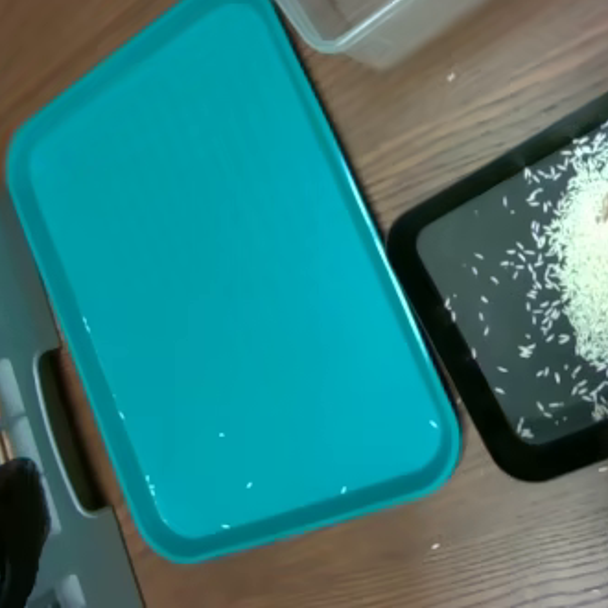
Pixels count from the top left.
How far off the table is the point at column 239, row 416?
0 mm
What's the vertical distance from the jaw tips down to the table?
328 mm
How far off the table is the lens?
413 mm
